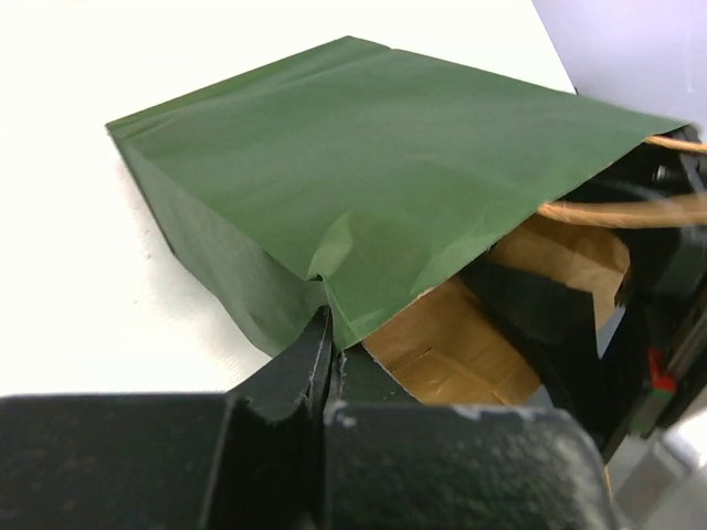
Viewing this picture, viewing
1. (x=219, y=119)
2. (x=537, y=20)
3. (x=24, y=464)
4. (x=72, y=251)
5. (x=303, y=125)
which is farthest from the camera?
(x=537, y=20)

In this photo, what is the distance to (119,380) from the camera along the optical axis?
12.46 inches

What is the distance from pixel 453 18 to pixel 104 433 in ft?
2.02

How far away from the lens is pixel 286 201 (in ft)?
0.56

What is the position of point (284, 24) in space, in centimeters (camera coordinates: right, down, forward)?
(-6.5, -23.8, 41.9)

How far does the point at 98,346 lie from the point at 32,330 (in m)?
0.04

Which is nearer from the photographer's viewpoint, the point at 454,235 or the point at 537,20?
the point at 454,235

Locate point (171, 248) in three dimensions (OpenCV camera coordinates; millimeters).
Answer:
(-140, -16, 338)

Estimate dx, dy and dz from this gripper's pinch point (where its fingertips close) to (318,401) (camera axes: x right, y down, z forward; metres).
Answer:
(-0.001, 0.006, -0.072)

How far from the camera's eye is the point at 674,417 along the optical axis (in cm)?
16.4

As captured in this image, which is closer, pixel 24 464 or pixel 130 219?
pixel 24 464

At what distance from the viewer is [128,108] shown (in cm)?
34.2

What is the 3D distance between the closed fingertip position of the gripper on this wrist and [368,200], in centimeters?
4.6

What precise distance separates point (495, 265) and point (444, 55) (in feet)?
1.25

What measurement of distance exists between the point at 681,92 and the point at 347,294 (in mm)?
711

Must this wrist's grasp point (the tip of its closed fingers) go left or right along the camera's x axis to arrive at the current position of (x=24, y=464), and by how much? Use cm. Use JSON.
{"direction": "left", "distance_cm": 1.8}

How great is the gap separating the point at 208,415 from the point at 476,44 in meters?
0.62

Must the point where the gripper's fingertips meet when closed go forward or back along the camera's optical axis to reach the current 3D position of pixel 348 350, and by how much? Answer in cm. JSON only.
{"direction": "back", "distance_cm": 4.6}

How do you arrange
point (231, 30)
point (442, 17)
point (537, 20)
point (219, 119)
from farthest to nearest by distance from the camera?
point (537, 20), point (442, 17), point (231, 30), point (219, 119)

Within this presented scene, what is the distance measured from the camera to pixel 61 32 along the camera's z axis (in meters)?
0.33

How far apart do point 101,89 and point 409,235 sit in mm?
318

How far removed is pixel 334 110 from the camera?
0.801 ft

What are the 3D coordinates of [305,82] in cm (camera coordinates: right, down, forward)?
(-3.0, -12.4, 28.5)

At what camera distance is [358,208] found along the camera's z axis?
6.20 inches

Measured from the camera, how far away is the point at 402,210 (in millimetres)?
151

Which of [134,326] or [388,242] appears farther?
[134,326]

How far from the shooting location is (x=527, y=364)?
0.736 feet
